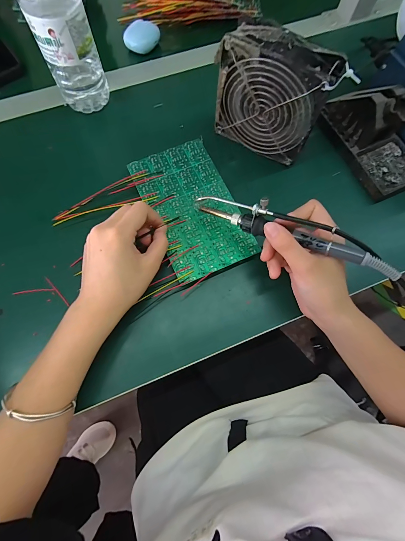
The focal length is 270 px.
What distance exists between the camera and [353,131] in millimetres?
345

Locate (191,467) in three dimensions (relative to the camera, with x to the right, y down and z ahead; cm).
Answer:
(-1.5, 25.8, 35.3)

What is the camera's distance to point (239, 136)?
36.0 centimetres

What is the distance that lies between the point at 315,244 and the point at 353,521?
20.9 cm

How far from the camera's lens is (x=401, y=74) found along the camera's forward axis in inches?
13.31

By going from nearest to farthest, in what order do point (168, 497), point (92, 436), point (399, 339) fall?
point (168, 497) → point (92, 436) → point (399, 339)

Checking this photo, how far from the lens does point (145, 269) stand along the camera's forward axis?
0.267m

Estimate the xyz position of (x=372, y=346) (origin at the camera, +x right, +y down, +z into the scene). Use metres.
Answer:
(0.167, 0.074, 0.265)

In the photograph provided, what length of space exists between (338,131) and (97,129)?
13.75 inches

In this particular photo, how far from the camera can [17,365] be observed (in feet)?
0.953

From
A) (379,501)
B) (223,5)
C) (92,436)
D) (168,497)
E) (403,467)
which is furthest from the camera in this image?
(92,436)

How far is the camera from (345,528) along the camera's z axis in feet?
0.600

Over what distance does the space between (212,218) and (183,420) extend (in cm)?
30.2

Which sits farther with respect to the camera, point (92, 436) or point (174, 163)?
point (92, 436)

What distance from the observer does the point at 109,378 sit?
0.913 feet

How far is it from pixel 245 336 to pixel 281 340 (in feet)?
0.598

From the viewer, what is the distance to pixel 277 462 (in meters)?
0.272

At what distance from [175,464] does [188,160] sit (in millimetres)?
401

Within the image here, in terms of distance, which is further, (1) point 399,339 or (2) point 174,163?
(1) point 399,339

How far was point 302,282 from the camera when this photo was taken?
0.253 m

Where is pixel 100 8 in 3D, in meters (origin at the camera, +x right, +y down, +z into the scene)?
(-0.209, -0.536, 0.550)

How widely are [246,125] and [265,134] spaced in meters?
0.027

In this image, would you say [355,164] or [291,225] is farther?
[355,164]
